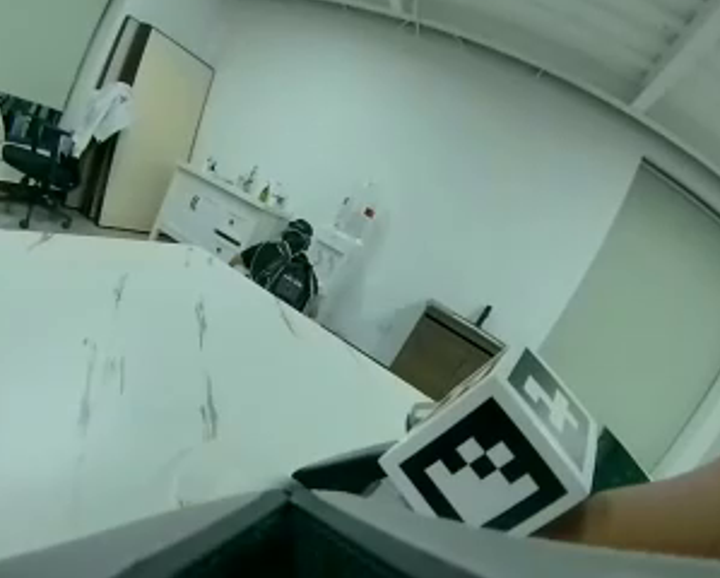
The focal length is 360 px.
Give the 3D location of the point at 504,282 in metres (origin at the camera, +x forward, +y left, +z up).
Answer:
(2.751, -1.095, 0.051)

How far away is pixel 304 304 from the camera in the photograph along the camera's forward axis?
76.09 inches

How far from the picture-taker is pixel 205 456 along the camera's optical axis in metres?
0.265

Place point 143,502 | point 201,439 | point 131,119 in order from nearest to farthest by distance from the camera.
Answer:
point 143,502, point 201,439, point 131,119

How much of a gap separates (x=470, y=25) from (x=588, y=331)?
2489 mm

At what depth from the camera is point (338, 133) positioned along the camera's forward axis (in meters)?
3.000

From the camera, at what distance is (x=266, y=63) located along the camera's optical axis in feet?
10.277

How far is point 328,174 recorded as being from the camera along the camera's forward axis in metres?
3.033

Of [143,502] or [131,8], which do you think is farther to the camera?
[131,8]

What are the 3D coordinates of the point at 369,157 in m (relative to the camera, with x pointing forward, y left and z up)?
(2.943, -0.100, 1.079)

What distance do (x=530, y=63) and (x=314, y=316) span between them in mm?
2528

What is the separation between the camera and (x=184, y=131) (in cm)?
321.1

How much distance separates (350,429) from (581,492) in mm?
344

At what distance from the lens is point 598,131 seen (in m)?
2.526

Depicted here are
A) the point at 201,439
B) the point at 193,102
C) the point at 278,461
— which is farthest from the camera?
the point at 193,102

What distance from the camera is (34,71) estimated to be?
2060 millimetres

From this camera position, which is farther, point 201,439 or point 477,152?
point 477,152

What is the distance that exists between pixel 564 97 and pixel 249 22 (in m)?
2.994

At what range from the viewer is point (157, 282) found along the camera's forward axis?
0.517 m

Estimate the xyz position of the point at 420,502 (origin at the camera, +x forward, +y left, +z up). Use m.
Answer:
(0.150, -0.030, -0.095)

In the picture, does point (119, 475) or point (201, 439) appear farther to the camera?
point (201, 439)

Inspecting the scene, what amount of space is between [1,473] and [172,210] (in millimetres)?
3215

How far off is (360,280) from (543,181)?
1605mm
